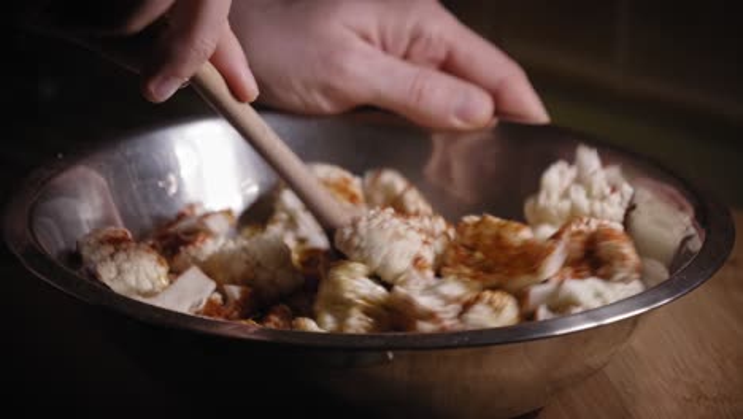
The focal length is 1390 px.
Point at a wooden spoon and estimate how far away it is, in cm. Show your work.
Location: (272, 149)
Opposite edges: (199, 70), (343, 224)
Size in the image = √((343 − 199)² + (224 − 70)²) = 211 px
Physical size ≈ 10.1 cm
Distance = focal length × physical size ÷ size in the image = 1390 × 10.1 ÷ 211 = 66.5 cm
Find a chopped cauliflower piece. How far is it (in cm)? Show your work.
Location: (502, 254)
Opposite edges: (448, 248), (564, 261)
Size in the image = √((564 − 448)² + (261 − 248)²) = 117 px
Physical size ≈ 5.4 cm
Distance = focal length × physical size ÷ size in the image = 1390 × 5.4 ÷ 117 = 64.2 cm
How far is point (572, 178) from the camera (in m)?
0.718
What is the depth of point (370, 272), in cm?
63.0
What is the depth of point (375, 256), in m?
0.629
